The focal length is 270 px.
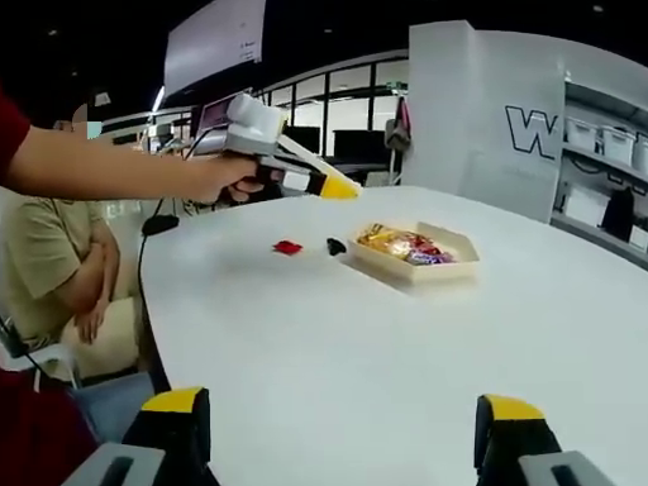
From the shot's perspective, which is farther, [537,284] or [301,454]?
[537,284]

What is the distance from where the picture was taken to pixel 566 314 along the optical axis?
0.25 m

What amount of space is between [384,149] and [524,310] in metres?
3.04

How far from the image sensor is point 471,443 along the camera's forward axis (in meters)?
0.12

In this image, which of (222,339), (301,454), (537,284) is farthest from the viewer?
(537,284)

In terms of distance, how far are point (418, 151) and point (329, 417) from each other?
2.85m

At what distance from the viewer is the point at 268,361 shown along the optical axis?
209 millimetres

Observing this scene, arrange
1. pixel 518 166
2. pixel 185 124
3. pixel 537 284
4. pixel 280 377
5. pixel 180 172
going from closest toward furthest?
pixel 280 377 < pixel 180 172 < pixel 537 284 < pixel 518 166 < pixel 185 124

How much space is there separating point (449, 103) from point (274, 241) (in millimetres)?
2634

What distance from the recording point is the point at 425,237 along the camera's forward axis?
48.4 centimetres

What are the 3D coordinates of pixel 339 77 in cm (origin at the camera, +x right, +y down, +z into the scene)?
(21.8, -275.2, 379.9)

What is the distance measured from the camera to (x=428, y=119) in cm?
242.2

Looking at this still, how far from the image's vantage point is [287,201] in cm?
80.4

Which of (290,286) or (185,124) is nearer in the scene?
(290,286)

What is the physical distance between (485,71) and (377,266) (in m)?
2.83

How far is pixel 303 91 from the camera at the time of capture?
4.45m

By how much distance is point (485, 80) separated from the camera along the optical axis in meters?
1.96

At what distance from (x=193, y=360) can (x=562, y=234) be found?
109.8cm

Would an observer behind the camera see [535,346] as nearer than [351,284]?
Yes

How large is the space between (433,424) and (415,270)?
202mm

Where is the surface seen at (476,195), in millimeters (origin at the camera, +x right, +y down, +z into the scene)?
(699, -239, 1082)

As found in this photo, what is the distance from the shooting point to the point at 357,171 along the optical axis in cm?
250.2

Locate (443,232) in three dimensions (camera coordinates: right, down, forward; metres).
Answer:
(0.219, -0.024, 0.456)
